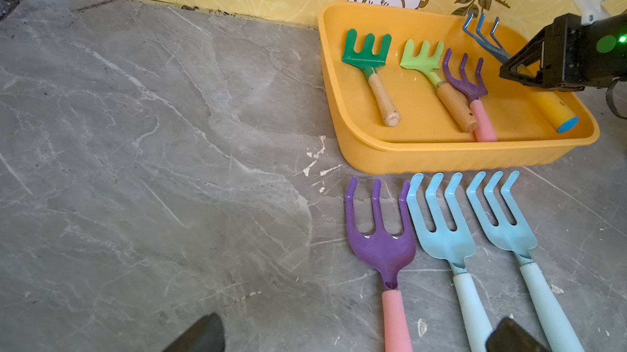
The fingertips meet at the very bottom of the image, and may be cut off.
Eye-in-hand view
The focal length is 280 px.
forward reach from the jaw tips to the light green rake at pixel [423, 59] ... 42.1 cm
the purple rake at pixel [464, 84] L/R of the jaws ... Right
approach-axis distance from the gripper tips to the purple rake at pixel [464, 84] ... 39.8 cm
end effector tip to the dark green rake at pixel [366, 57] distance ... 39.8 cm
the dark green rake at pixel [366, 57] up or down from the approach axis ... Up
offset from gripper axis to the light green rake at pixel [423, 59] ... 11.8 cm to the right, 3.9 cm up
